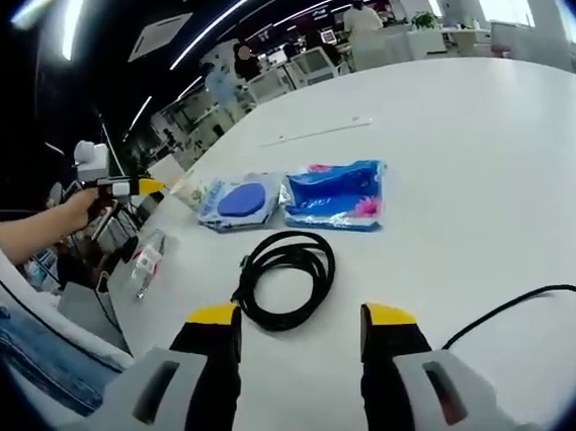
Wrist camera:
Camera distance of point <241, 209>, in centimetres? 34.4 centimetres
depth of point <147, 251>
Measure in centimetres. 36.5 centimetres
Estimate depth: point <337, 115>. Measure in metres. 0.463 metres
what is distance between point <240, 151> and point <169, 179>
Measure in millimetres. 1774 millimetres
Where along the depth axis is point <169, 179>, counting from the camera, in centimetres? 199.3 centimetres
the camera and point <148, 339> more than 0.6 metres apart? no
